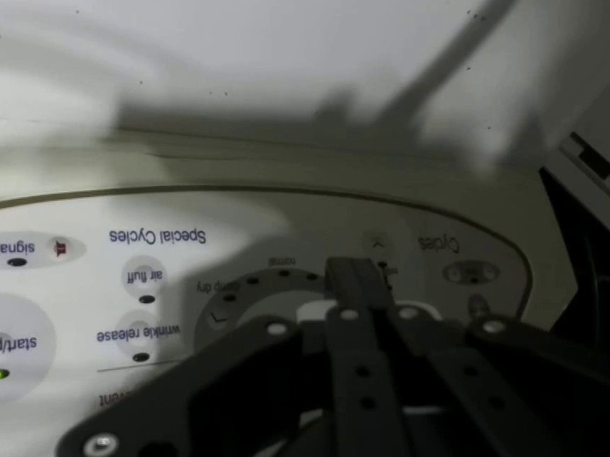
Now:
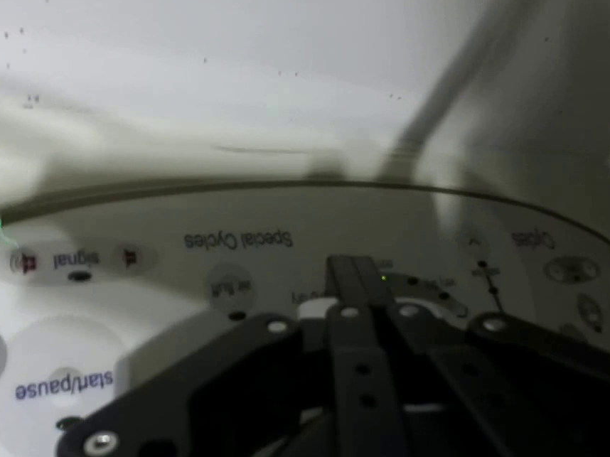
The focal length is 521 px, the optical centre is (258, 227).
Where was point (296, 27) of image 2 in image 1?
[222, 57]
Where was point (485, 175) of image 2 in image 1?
[405, 184]
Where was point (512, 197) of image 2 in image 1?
[427, 204]
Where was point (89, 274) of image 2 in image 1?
[25, 261]
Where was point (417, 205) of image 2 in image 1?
[330, 209]
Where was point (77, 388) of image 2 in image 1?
[7, 348]
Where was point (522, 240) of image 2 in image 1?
[428, 244]
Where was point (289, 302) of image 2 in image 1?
[194, 290]
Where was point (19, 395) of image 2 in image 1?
out of view
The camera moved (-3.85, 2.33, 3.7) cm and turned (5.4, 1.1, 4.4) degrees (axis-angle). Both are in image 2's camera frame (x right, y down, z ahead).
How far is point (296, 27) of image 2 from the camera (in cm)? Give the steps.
Match in image 1: (222, 57)
Lens distortion: small
Corrected for the turn = (222, 57) rotated by (-5.4, -1.1, -4.4) degrees = (202, 113)
Disparity in x = 202 − 296 = -94 px
Pixels from centre = 202 − 258 = -56 px
Depth = (focal length × move right − pixels from centre × move ahead) / disparity = (521 × (-3.85) − (-56) × 3.7) / (-94) = (-2005.85 − (-207.2)) / (-94) = -1798.65 / (-94) = 19.1 cm
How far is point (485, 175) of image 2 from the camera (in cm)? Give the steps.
Match in image 1: (405, 184)
Lens distortion: small
Corrected for the turn = (405, 184) rotated by (-5.4, -1.1, -4.4) degrees = (392, 223)
Disparity in x = 392 − 485 = -93 px
Pixels from centre = 392 − 258 = 134 px
Depth = (focal length × move right − pixels from centre × move ahead) / disparity = (521 × (-3.85) − 134 × 3.7) / (-93) = (-2005.85 − 495.8) / (-93) = -2501.65 / (-93) = 26.9 cm
